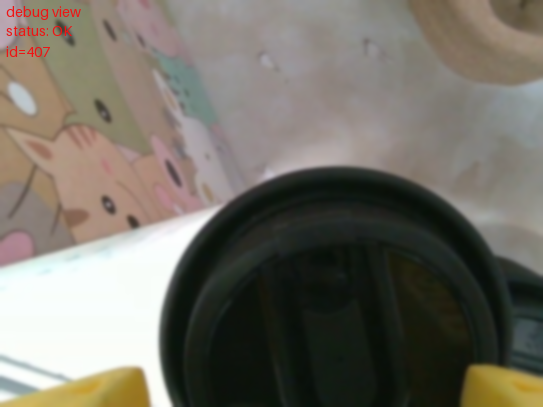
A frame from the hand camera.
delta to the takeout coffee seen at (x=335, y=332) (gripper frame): 7 mm to the right; 8 mm up; 9 mm forward
